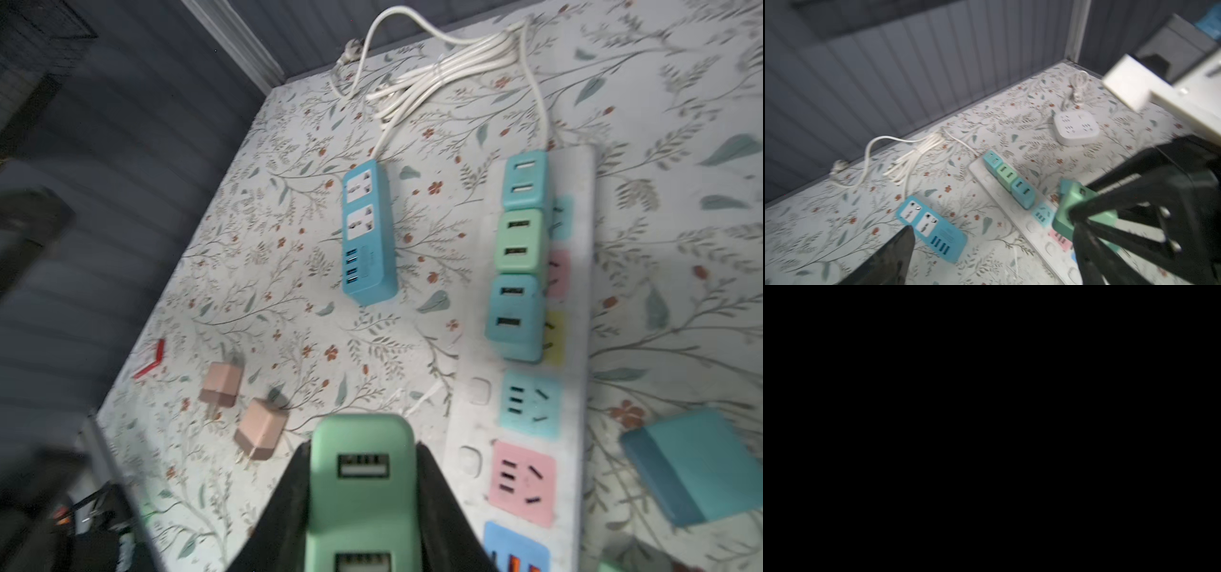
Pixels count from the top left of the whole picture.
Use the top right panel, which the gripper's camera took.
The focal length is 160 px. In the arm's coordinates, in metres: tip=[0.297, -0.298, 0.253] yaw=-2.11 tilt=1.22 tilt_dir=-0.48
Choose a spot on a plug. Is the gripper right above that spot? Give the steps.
Plug: pixel (1075, 205)
Spot straight below the gripper: (1013, 278)
Error right in the picture ~ 0.069 m
Error up in the picture ~ 0.032 m
Picture right, in the arm's axes = (cos(yaw), sin(yaw)) = (cos(-2.11), sin(-2.11)) = (-0.513, -0.858)
Picture up, in the arm's axes = (-sin(yaw), cos(yaw)) = (0.858, -0.513)
Move = error right * picture right + error up * picture up = 0.069 * (-0.513, -0.858) + 0.032 * (0.858, -0.513) = (-0.008, -0.076) m
Target = tip + move = (0.297, -0.298) + (-0.008, -0.076) = (0.289, -0.374) m
Distance to move = sqrt((-0.008)**2 + (-0.076)**2) = 0.076 m
Lined up (within 0.02 m)? 0.076 >= 0.02, so no
